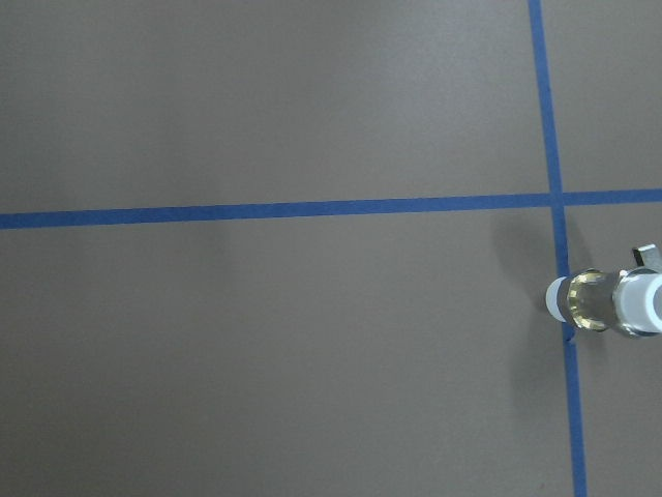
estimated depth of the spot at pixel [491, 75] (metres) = 0.355
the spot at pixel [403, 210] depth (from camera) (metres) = 0.342
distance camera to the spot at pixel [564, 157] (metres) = 0.357
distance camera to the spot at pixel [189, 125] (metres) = 0.330
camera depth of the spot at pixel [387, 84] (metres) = 0.346
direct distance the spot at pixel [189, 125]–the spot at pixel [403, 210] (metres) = 0.160
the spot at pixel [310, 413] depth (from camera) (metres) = 0.328
